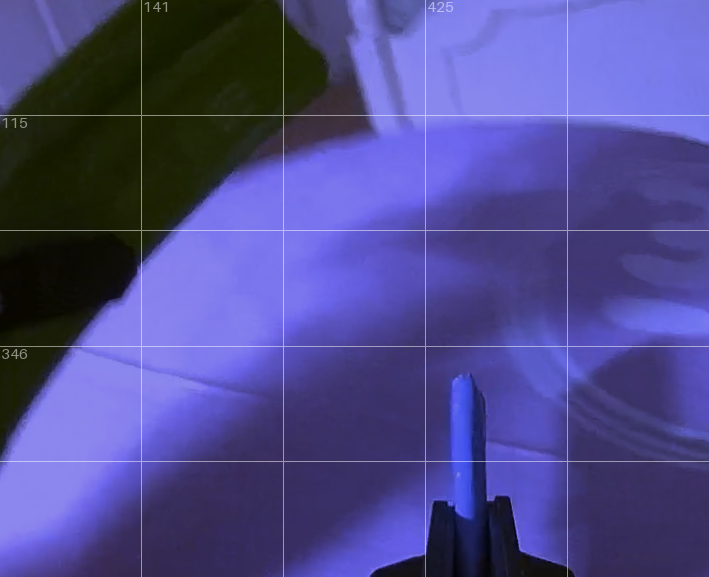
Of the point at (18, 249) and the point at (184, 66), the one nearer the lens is the point at (18, 249).
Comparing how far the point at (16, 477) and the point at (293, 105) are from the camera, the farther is the point at (16, 477).
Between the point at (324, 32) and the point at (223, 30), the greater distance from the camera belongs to the point at (324, 32).
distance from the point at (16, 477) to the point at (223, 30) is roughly 19.9 cm
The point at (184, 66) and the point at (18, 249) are 5.6 cm apart.
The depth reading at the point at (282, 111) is 14.2 cm.
